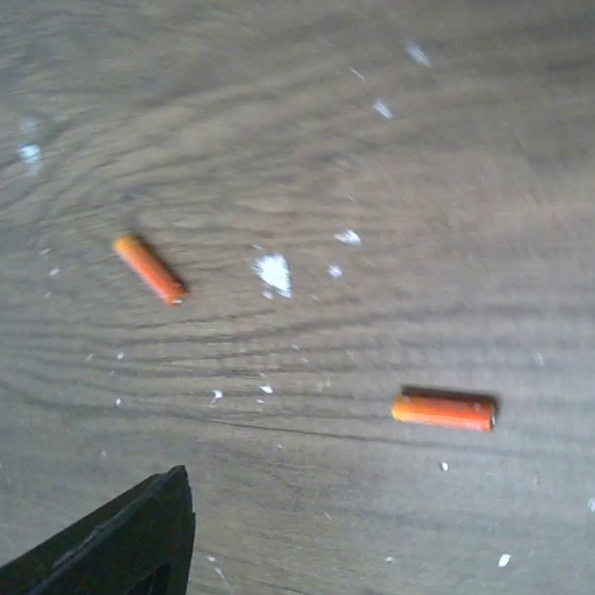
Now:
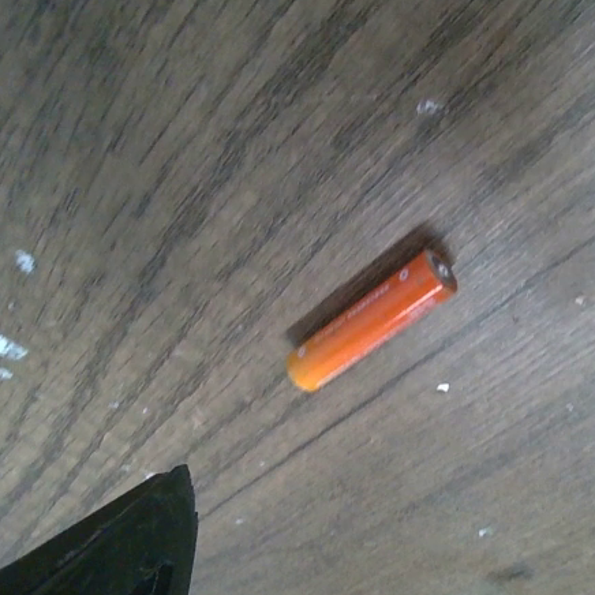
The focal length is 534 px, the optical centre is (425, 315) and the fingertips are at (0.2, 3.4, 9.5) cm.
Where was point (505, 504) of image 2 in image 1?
[416, 551]
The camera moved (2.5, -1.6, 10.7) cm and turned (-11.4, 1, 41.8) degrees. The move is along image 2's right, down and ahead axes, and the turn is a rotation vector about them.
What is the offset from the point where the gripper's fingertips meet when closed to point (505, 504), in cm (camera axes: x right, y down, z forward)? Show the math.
Same point in image 1: (416, 551)
Lens distortion: small
With the camera's turn undone = (416, 551) rotated by (11.4, -1, -41.8) degrees = (522, 394)
Disparity in y = 394 − 504 = -110 px
Pixels from centre = 394 − 315 = 79 px
Depth = (focal length × move down − pixels from centre × move ahead) / disparity = (534 × (-1.6) − 79 × 10.7) / (-110) = (-854.4 − 845.3) / (-110) = -1699.7 / (-110) = 15.5 cm
Right of the camera = (x − centre x) × depth / focal length = (505 − 425) × 15.5 / 534 = 2.3 cm
Down from the camera = (y − centre y) × depth / focal length = (504 − 315) × 15.5 / 534 = 5.5 cm
Offset = (right, down, depth) − fingertips = (2.3, 5.5, 15.5) − (0.2, 3.4, 9.5) = (2.1, 2.1, 6.0) cm
Between the fingers? no
